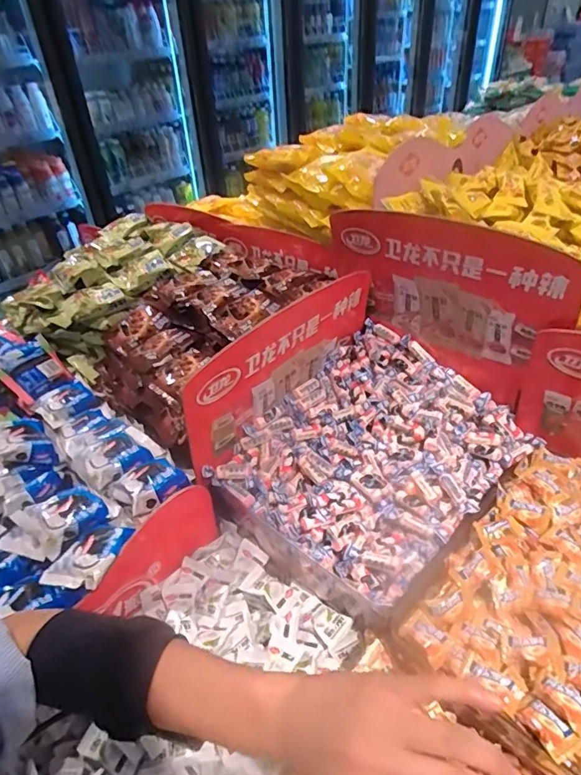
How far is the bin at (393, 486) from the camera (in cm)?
55.0
